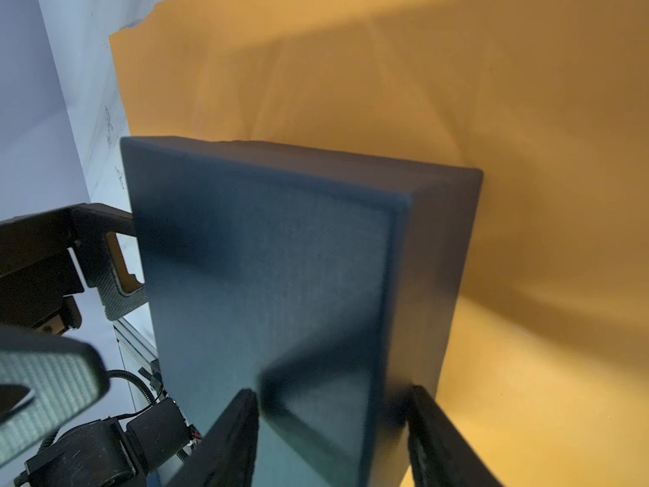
- the paper located at x=544, y=122–pixel x=238, y=125 distance: 16.2 cm.
- pixel x=550, y=435–the side wall located at x=333, y=393 distance: 10.2 cm.
- pixel x=0, y=64–pixel x=242, y=329 distance: 60.1 cm.
